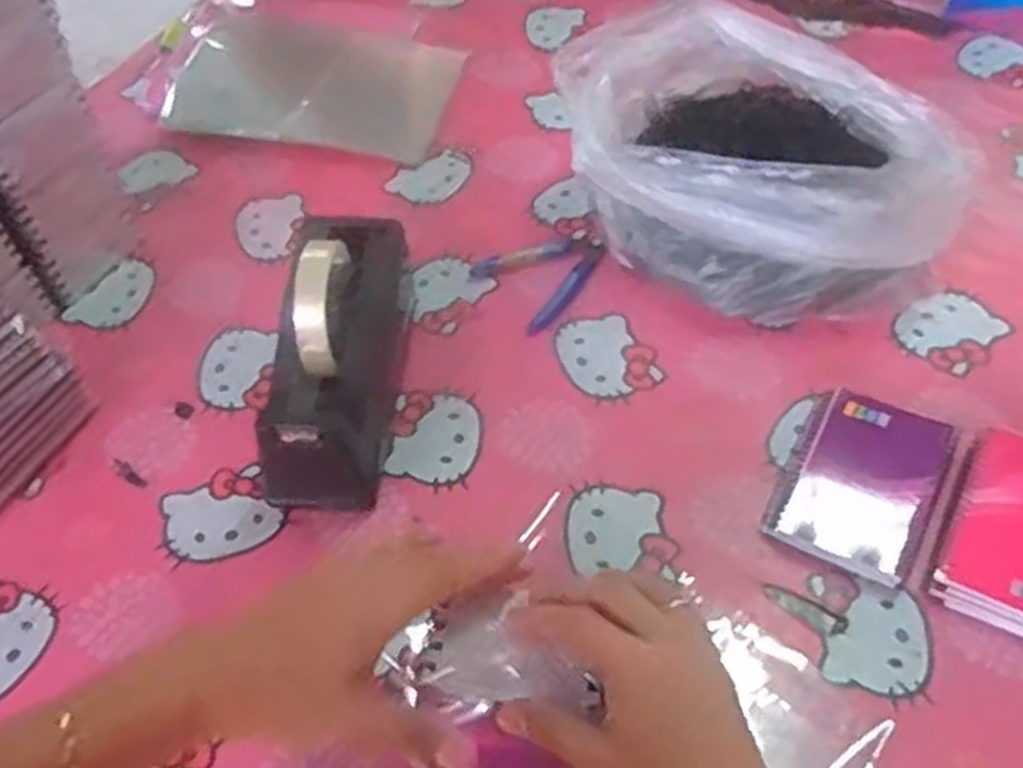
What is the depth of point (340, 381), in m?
0.664
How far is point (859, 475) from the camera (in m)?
0.668
